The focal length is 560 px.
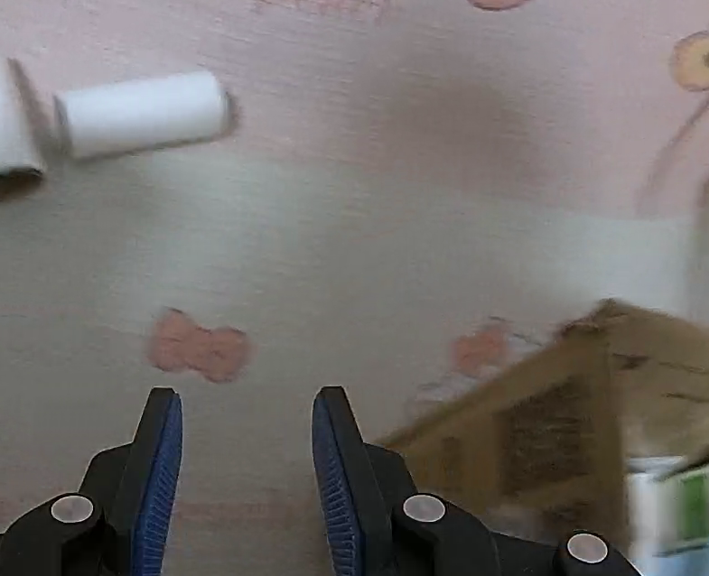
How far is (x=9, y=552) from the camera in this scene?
0.054 metres

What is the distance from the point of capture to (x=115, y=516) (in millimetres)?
68

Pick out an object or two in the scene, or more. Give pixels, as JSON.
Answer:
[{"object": "cardboard box", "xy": [557, 425]}, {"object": "bed sheet", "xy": [331, 209]}]

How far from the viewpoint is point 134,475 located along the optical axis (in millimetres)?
79

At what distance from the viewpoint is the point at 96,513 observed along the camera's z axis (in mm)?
66
